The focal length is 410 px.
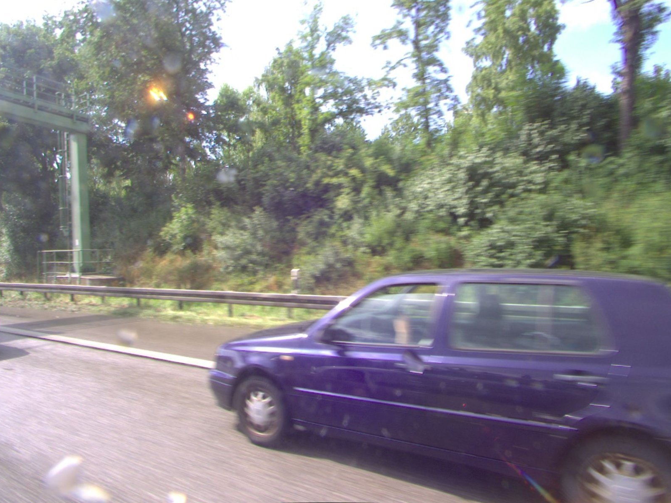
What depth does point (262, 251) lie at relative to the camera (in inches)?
581

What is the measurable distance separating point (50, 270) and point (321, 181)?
54.7 feet

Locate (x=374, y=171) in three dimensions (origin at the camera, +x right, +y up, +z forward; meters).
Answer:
(1.46, 2.87, 15.42)

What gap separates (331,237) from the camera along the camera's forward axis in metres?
14.4

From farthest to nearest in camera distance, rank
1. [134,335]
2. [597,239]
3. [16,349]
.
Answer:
1. [597,239]
2. [134,335]
3. [16,349]

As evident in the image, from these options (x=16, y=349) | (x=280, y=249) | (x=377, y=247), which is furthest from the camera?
(x=280, y=249)

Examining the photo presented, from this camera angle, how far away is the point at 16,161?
24.7 metres

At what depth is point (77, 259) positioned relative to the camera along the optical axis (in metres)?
18.4

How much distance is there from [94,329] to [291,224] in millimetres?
7517

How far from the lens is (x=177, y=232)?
739 inches

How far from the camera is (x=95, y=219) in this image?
25.2 meters

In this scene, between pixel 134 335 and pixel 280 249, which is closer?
pixel 134 335

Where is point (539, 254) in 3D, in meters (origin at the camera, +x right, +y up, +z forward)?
(4.85, -0.07, 9.91)

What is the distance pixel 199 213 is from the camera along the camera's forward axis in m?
19.6

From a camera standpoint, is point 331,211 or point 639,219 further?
point 331,211

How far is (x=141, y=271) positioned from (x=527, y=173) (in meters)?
15.5

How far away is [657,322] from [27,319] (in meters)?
13.4

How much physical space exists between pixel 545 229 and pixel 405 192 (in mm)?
4874

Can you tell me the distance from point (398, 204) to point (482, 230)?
3245 millimetres

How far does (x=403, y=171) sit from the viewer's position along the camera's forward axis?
15.5m

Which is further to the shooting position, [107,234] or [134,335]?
[107,234]

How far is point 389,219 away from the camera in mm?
13008

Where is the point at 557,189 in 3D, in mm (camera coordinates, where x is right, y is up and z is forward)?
(6391, 1718, 12076)
